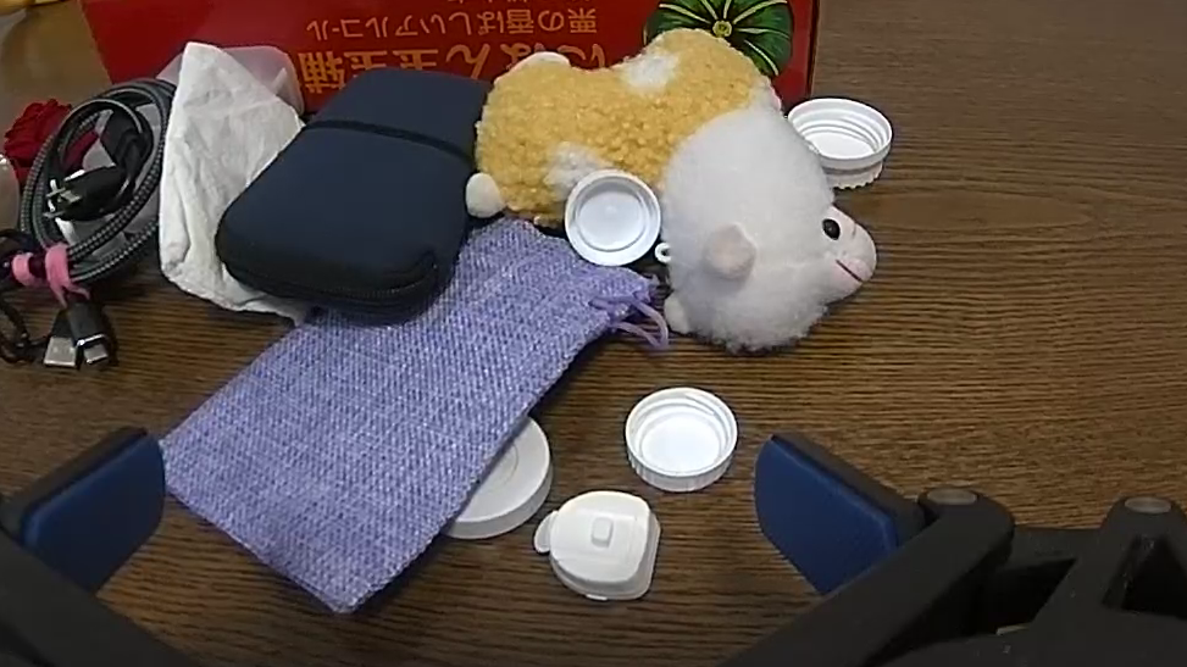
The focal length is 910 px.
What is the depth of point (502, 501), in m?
0.225
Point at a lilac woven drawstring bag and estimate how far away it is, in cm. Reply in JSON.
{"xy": [389, 418], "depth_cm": 25.0}
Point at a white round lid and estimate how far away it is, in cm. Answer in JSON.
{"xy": [511, 492], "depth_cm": 22.6}
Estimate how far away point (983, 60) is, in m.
0.374
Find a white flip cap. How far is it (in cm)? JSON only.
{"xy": [603, 546], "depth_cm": 20.9}
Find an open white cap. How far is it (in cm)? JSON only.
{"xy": [682, 437], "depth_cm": 23.3}
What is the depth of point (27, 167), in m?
0.372
